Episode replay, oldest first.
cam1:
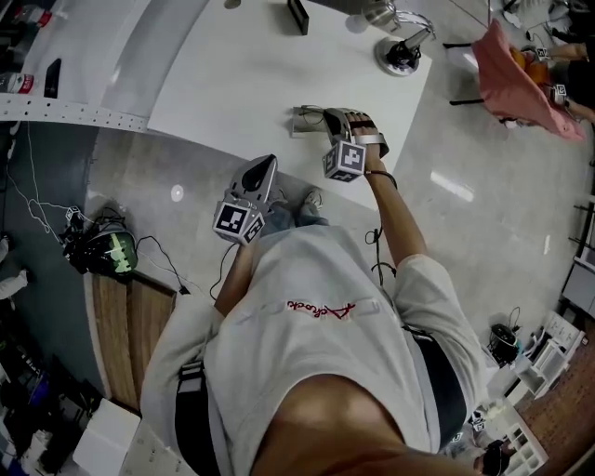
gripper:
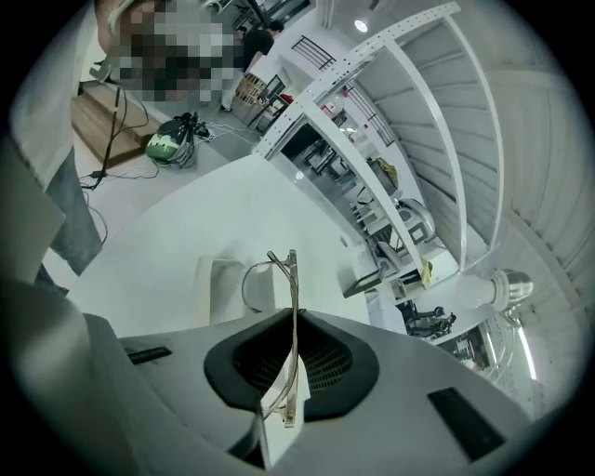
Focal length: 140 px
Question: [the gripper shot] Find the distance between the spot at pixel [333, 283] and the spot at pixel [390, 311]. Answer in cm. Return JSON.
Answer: {"result_cm": 99.8}

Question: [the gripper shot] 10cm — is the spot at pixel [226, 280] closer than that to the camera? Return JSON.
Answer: {"result": false}

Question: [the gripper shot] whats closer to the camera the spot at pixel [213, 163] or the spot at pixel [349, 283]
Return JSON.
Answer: {"result": "spot at pixel [349, 283]"}

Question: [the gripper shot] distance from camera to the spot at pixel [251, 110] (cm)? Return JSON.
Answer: {"result_cm": 210.8}

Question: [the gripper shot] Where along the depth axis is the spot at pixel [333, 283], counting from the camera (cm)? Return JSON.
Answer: {"result_cm": 36.8}

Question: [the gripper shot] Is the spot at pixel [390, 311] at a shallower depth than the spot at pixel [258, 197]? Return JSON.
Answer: {"result": false}

